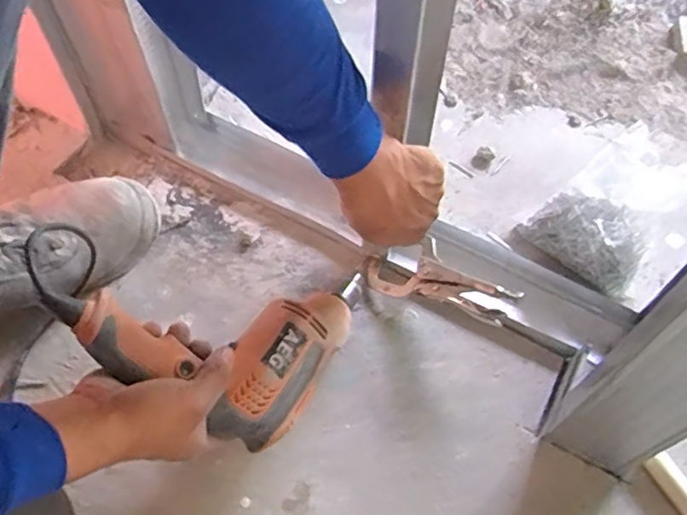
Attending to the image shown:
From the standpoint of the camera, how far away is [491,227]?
2.231ft

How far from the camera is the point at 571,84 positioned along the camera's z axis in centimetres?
78.6

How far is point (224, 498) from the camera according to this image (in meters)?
0.536

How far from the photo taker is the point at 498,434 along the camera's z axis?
562 millimetres

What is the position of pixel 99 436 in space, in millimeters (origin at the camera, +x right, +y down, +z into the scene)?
(-161, 118, 398)

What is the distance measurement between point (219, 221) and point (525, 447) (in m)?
0.398

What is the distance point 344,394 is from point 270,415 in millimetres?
108

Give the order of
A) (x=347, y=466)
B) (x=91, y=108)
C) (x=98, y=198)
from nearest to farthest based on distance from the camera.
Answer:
1. (x=347, y=466)
2. (x=98, y=198)
3. (x=91, y=108)

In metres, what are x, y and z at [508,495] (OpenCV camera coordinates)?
(0.146, 0.211, 0.534)

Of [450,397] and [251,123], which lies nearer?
[450,397]

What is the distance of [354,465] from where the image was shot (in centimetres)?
54.9

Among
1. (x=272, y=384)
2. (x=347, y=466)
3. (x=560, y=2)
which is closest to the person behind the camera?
(x=272, y=384)

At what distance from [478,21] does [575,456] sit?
0.595 metres

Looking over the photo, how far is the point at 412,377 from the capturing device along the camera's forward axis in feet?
1.940

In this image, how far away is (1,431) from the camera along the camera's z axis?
1.197ft

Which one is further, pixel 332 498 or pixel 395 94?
pixel 332 498

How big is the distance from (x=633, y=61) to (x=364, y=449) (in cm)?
62.1

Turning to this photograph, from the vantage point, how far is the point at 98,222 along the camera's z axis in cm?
61.8

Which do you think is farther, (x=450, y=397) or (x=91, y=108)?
(x=91, y=108)

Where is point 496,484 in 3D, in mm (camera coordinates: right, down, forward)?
(137, 203, 538)

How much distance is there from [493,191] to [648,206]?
0.545ft

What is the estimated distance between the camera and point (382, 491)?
53.6cm

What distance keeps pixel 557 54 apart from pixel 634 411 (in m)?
0.526
